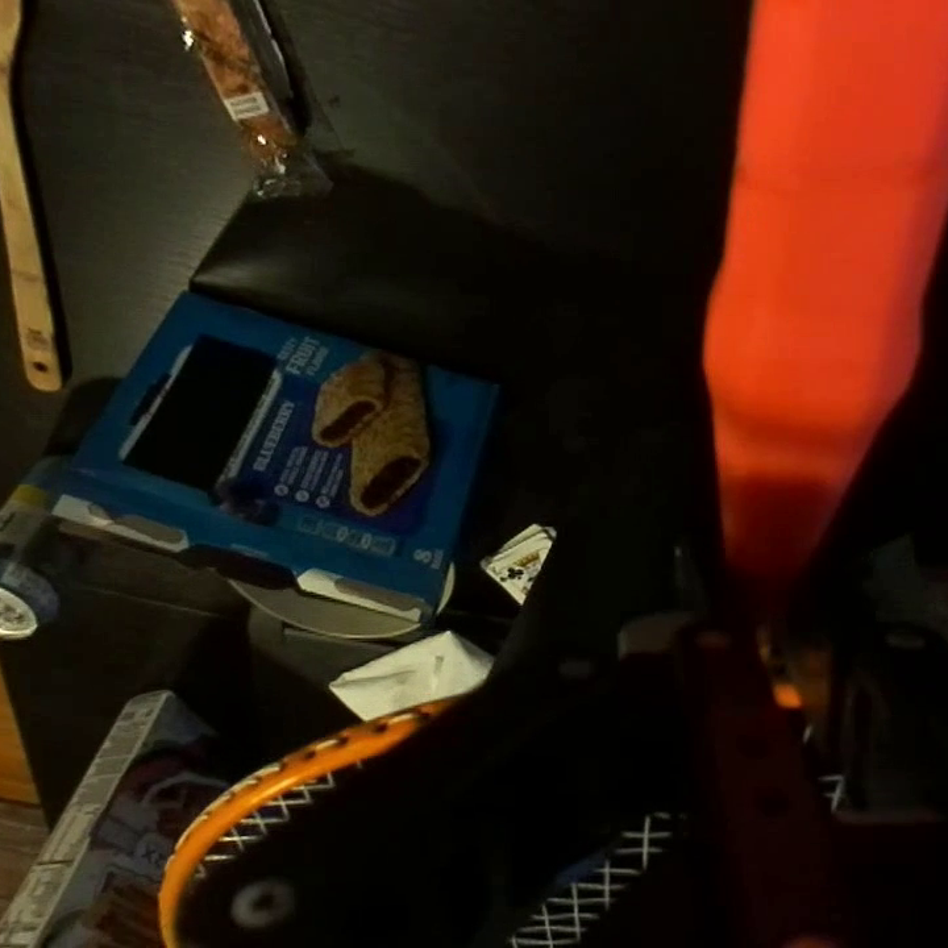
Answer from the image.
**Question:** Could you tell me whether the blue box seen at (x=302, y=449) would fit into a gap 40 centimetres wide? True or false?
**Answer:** true

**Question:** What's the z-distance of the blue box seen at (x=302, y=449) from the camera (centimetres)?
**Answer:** About 55.8 centimetres.

